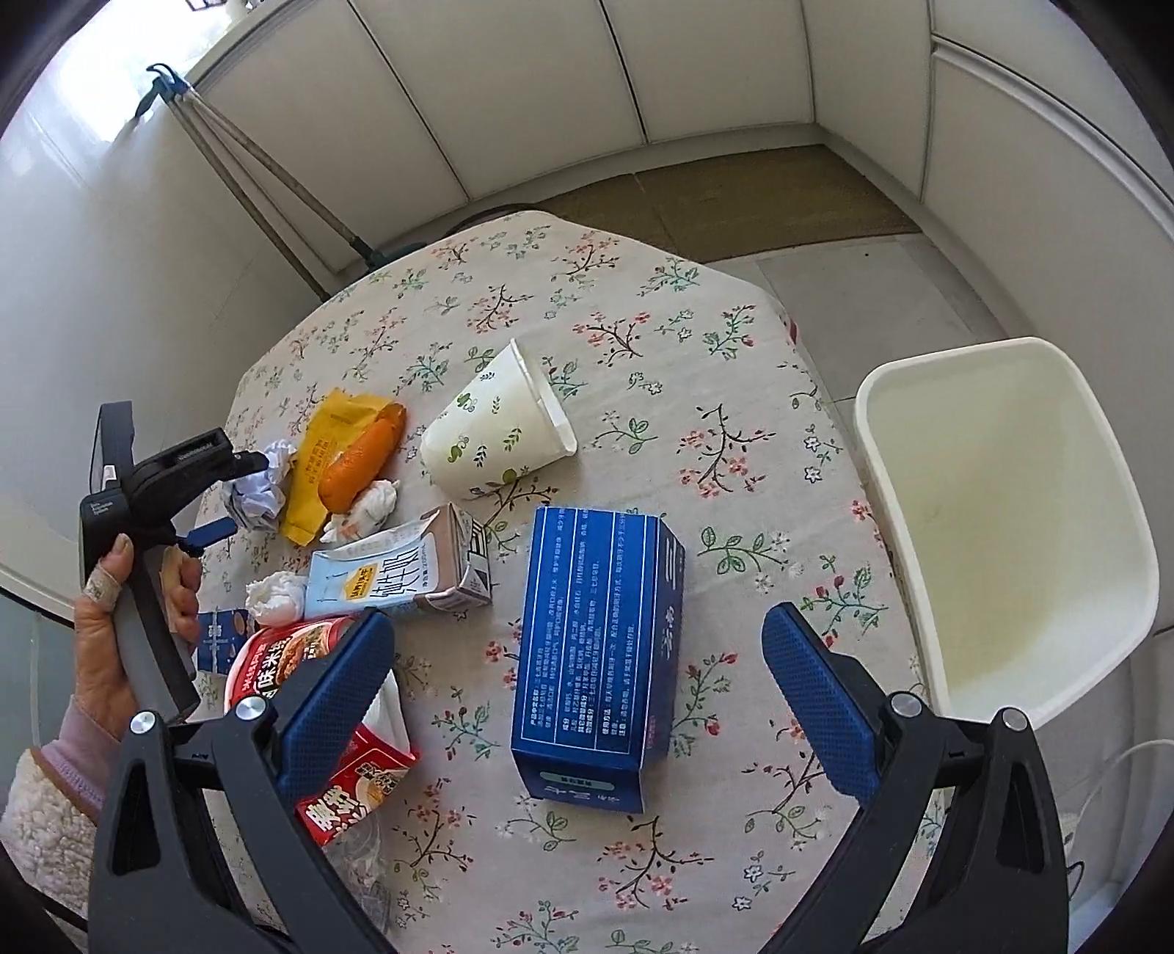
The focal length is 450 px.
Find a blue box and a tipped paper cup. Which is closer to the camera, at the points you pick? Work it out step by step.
Blue box: pixel (599, 653), depth ≈ 16.9 cm
Tipped paper cup: pixel (500, 426), depth ≈ 24.0 cm
Depths: 16.9 < 24.0
Closer to the camera: blue box
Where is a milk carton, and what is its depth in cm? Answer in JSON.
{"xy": [401, 568], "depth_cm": 23.4}
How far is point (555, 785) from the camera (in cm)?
16.3
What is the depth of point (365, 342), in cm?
37.0
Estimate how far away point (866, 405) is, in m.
0.210
